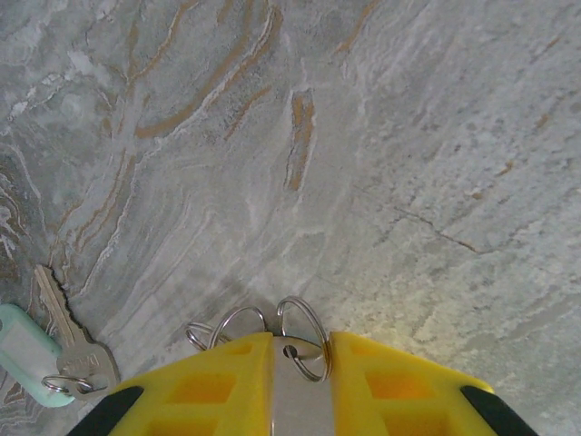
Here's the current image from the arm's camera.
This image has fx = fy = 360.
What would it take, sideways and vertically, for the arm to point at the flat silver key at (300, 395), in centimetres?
0.0 to the right and 2.1 down
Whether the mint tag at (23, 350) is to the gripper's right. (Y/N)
N
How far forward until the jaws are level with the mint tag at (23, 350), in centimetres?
3.2
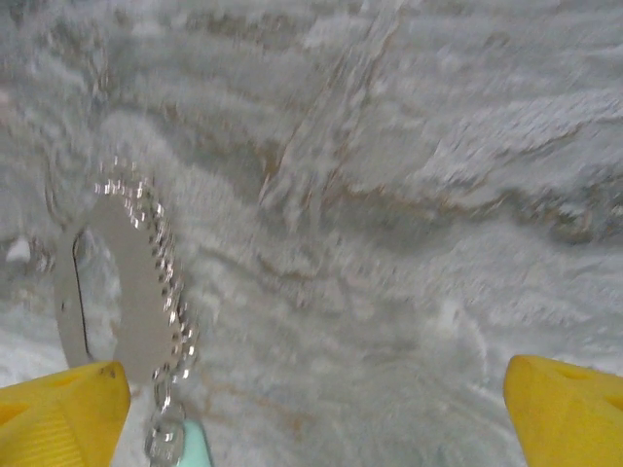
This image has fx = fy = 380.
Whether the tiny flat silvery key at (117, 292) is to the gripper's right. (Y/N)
N
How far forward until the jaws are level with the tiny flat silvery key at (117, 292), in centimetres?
14.0
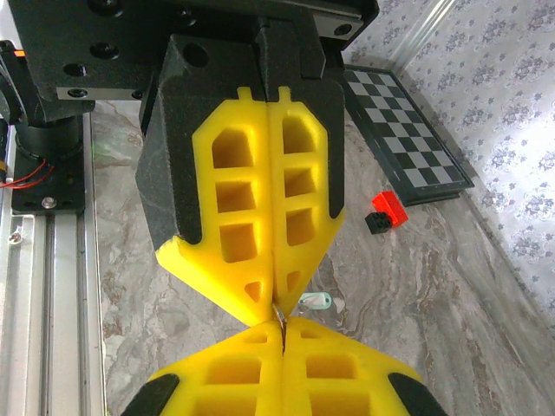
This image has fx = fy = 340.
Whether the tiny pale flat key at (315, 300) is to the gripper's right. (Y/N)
Y
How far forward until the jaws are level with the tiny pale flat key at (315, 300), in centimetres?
28.6
